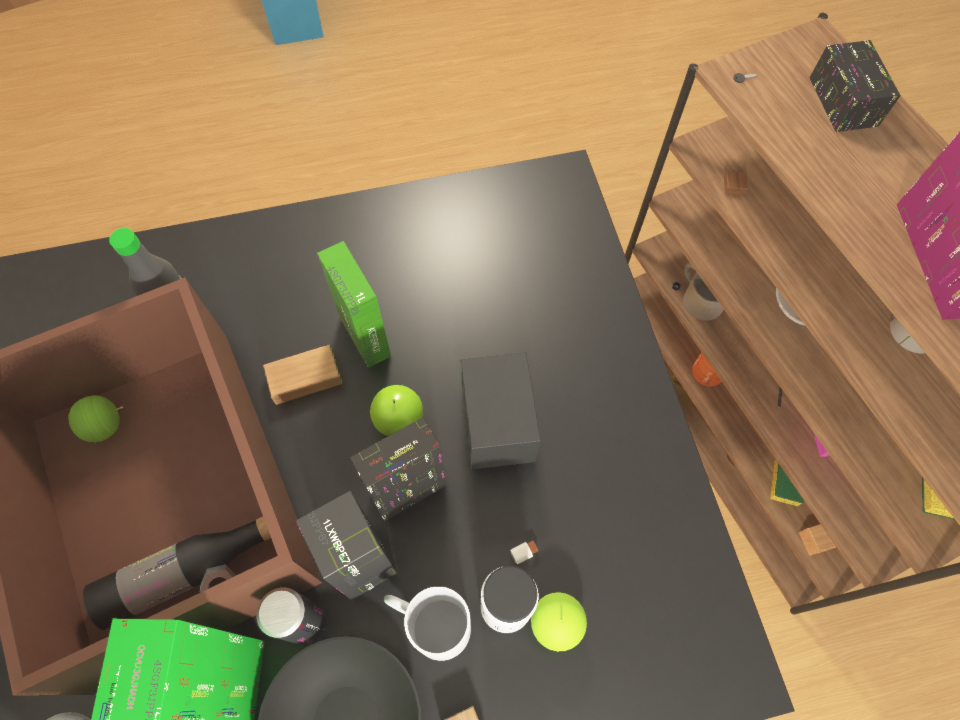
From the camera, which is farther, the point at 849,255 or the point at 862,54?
the point at 862,54

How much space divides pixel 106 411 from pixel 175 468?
0.12m

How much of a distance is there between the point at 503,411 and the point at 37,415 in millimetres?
659

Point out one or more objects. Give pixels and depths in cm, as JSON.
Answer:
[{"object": "block", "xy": [302, 374], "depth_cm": 103.9}, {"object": "bottle", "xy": [166, 573], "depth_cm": 89.3}]

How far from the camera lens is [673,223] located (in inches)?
58.91

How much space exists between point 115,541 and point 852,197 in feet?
3.79

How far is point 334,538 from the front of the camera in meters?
0.78

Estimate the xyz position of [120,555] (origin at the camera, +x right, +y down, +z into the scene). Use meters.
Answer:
(-0.473, 0.257, 0.959)

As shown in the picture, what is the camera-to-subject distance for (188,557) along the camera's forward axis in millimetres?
900

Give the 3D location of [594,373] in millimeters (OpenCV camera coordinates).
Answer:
(169, 20, 1076)

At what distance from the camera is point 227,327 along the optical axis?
110.4cm

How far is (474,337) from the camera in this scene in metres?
1.10

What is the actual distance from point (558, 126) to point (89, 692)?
6.430 feet

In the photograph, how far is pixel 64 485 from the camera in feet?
3.27

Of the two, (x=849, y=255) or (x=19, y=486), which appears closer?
(x=19, y=486)

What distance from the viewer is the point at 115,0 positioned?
252.3 centimetres

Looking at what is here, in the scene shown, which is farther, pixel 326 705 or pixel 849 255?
pixel 849 255

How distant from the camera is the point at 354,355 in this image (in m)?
1.08
